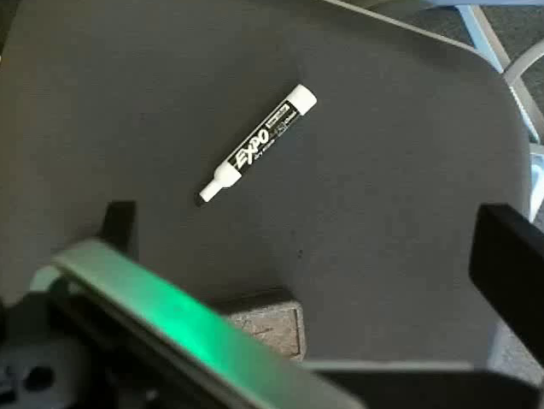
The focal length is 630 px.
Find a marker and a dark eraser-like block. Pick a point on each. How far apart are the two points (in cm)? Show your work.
Marker: pixel (259, 145), depth ≈ 47.6 cm
Dark eraser-like block: pixel (277, 329), depth ≈ 49.0 cm
Offset across the image ≈ 14.5 cm
Depth offset = 49.0 - 47.6 = 1.4 cm
Total distance = sqrt(offset across the image^2 + depth offset^2) = sqrt(14.5^2 + 1.4^2) = 14.6 cm
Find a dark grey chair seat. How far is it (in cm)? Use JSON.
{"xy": [393, 151], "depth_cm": 51.2}
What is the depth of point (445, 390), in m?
0.090
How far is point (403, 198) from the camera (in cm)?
52.1
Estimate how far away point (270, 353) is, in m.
0.087
